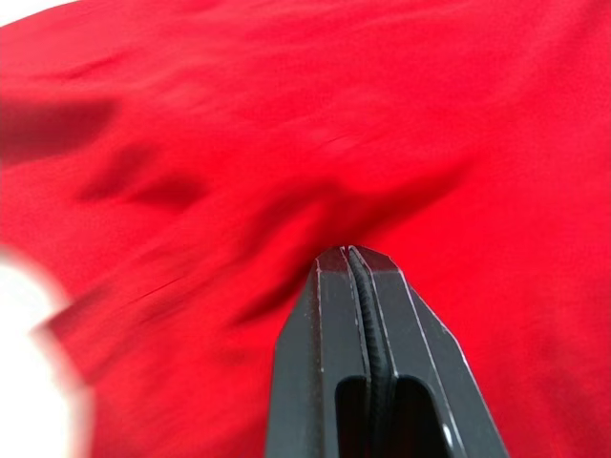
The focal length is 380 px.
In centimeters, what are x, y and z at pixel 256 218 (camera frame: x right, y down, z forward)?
(-1.2, -0.3, 9.4)

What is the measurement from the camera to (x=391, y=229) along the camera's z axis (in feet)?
0.318

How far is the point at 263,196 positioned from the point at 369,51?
7.6 cm

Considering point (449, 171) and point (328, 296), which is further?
point (449, 171)

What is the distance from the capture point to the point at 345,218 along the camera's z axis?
94 mm

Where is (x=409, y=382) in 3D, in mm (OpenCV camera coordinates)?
(16, 23, 56)

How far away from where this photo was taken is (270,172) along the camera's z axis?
0.322 ft

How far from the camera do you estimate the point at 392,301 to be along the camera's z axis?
6.8cm

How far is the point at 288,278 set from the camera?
0.091m

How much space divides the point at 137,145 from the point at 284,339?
0.084 meters

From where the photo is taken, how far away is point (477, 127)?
110mm

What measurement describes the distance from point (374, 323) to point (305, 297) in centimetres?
1.4

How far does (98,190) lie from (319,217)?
7.4cm

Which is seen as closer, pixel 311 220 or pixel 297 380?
pixel 297 380

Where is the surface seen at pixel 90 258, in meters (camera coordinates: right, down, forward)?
(-0.062, 0.009, 0.106)

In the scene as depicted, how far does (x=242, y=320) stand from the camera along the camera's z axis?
8.8 centimetres

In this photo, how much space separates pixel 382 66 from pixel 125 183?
0.306ft

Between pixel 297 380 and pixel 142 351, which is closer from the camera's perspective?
pixel 297 380

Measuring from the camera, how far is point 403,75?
0.412 ft

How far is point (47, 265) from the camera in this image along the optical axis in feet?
0.358

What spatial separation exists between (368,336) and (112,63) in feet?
0.483
